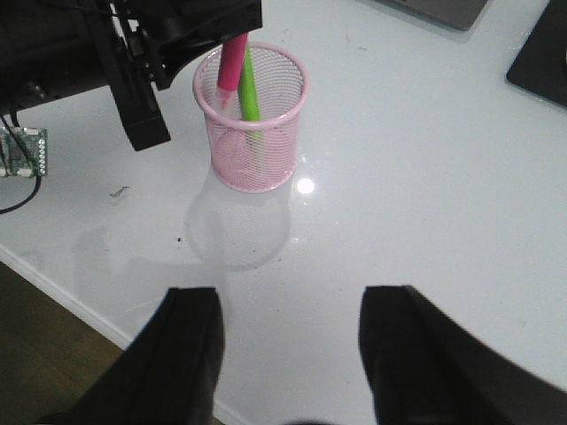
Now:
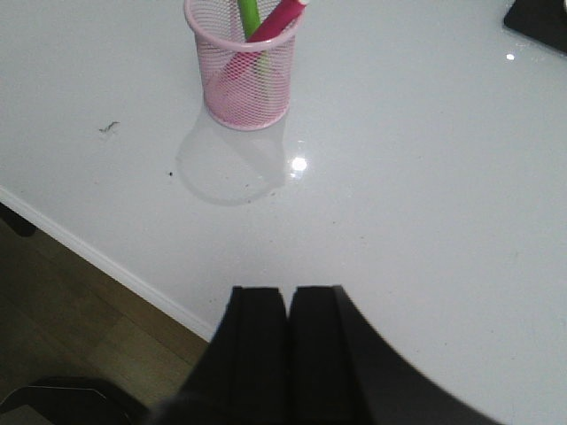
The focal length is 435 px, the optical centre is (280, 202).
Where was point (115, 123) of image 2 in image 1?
[126, 188]
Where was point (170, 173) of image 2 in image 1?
[179, 239]
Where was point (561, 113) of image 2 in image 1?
[565, 172]
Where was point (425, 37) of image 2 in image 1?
[428, 95]
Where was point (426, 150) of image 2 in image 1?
[431, 211]
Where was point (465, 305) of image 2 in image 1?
hidden
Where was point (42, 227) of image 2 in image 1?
[52, 297]
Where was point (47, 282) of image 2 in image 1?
[55, 315]
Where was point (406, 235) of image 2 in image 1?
hidden
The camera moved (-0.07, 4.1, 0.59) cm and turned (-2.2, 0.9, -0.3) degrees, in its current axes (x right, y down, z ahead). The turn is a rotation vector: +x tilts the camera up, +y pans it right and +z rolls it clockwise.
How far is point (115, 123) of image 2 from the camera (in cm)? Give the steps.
Match in image 1: (126, 188)
Lens distortion: small
Without the rotation = (126, 188) rotated by (2.2, -0.9, 0.3) degrees = (118, 170)
Disparity in y = 170 − 123 = 47 px
Pixels from centre = 170 − 202 = -32 px
Depth = (focal length × move down − pixels from centre × move ahead) ÷ disparity = (435 × 4.1 − (-32) × 0.59) ÷ 47 = (1783.5 − (-18.88)) ÷ 47 = 1802.38 ÷ 47 = 38.3 cm
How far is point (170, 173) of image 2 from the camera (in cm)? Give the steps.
Match in image 1: (179, 239)
Lens distortion: small
Without the rotation = (179, 239) rotated by (2.2, -0.9, 0.3) degrees = (172, 222)
Disparity in y = 222 − 173 = 49 px
Pixels from centre = 222 − 202 = 20 px
Depth = (focal length × move down − pixels from centre × move ahead) ÷ disparity = (435 × 4.1 − 20 × 0.59) ÷ 49 = (1783.5 − 11.8) ÷ 49 = 1771.7 ÷ 49 = 36.2 cm
